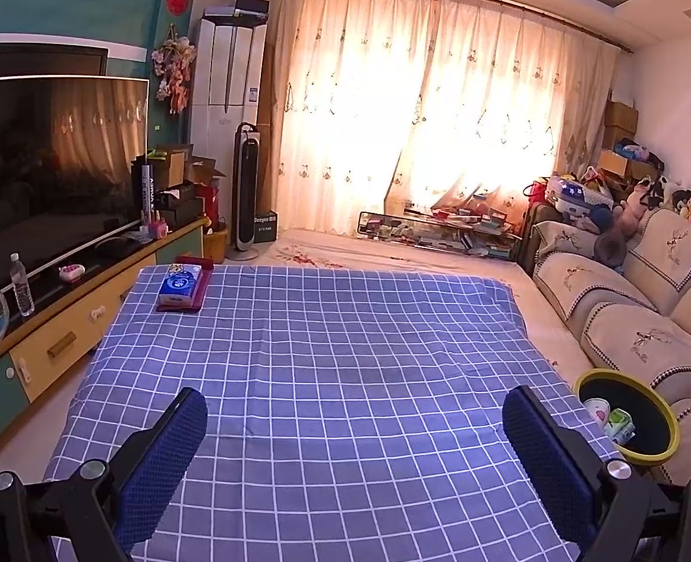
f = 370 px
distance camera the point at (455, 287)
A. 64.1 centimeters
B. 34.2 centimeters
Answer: A
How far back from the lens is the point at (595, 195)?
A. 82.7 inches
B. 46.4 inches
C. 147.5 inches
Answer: A
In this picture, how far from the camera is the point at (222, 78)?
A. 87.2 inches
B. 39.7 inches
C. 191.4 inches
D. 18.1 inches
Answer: A
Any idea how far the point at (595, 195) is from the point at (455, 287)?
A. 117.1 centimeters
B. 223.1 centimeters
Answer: B
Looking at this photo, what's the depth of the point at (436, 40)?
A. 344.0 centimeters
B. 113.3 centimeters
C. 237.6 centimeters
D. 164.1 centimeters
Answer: C
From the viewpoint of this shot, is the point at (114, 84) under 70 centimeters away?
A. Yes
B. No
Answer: B
